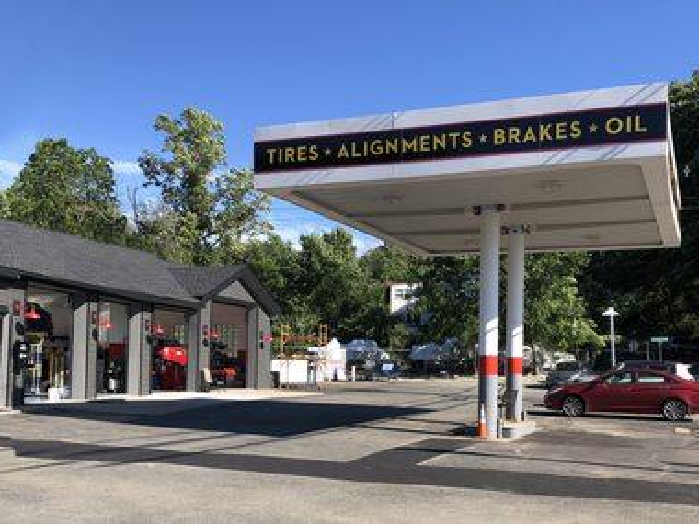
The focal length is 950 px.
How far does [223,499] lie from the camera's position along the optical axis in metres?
10.6

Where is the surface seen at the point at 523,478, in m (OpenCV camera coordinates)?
(2.34, 2.92, 12.79)

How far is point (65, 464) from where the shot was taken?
13057 millimetres

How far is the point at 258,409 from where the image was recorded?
83.9 feet

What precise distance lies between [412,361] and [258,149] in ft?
155

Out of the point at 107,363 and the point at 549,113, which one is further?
the point at 107,363

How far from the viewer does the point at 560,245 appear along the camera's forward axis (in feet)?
87.4

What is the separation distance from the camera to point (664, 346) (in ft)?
243

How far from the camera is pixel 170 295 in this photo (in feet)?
102

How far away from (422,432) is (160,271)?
16.8m

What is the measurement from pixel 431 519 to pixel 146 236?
53.3 meters

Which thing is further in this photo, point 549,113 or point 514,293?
point 514,293

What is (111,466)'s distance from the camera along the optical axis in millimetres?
13017

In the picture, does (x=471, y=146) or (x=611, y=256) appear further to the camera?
(x=611, y=256)

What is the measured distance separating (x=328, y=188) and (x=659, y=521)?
9.85 m

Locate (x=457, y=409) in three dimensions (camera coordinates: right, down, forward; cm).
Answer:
(321, 439, 2834)

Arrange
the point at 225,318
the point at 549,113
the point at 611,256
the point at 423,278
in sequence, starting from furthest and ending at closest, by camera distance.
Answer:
1. the point at 611,256
2. the point at 423,278
3. the point at 225,318
4. the point at 549,113

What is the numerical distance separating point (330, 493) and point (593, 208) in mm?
11459

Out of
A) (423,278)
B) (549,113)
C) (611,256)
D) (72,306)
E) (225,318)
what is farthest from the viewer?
(611,256)

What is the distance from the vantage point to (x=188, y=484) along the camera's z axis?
11579 millimetres

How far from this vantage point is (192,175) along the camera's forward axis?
60.7 m

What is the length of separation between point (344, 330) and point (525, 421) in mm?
53827

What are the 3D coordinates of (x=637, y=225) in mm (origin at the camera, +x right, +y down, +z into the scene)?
(6845, -875, 22613)
